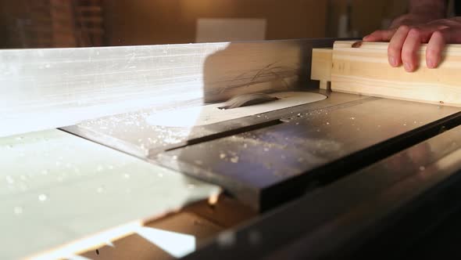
- Estimate how far from the lens the miter slot seen at (227, 133) is. Measure in m. Digits only.
= 0.931
